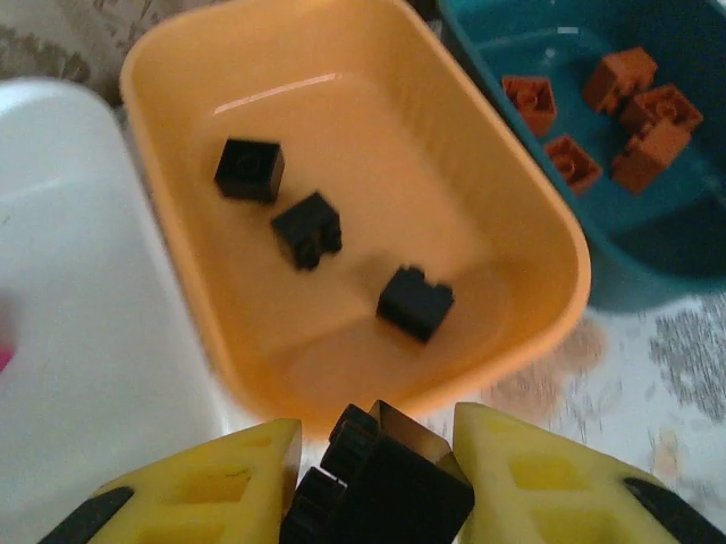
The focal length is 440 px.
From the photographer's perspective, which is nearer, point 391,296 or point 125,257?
point 391,296

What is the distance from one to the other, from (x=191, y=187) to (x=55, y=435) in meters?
0.140

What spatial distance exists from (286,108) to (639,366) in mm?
263

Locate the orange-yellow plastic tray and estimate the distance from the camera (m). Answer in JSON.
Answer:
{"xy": [499, 215], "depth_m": 0.233}

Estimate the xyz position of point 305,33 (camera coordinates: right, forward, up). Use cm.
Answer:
(-3.8, 27.4, 14.9)

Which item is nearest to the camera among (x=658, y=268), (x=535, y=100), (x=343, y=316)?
(x=343, y=316)

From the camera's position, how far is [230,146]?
0.253m

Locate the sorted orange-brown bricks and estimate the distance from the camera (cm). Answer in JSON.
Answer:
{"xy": [618, 79], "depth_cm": 28.2}

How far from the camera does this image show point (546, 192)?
0.199m

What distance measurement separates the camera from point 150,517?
58mm

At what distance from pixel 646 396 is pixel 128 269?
0.932 feet

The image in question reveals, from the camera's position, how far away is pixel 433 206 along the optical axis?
0.876ft

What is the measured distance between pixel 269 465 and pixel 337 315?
0.166m

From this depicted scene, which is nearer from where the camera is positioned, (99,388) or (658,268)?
(99,388)

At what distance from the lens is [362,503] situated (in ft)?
0.228

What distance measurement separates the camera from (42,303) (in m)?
0.233

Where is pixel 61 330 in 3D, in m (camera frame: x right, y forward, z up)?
(-0.158, 0.227, -0.030)

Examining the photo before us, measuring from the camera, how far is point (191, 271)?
176 millimetres

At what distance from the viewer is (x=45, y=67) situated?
27.5 centimetres

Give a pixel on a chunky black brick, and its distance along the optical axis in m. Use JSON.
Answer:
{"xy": [380, 487], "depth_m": 0.070}
